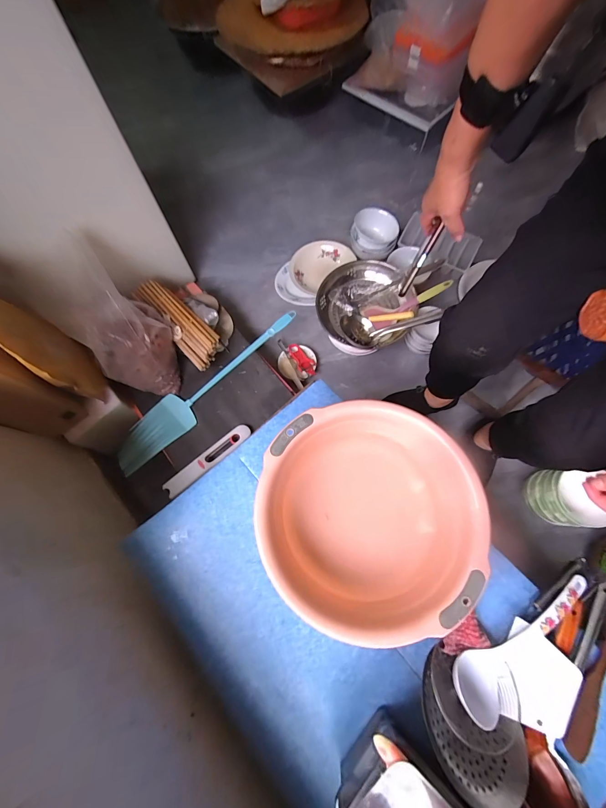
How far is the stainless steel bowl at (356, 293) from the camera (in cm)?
90.8
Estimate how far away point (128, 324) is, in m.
0.72
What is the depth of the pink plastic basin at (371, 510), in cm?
51.3
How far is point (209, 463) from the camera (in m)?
0.76
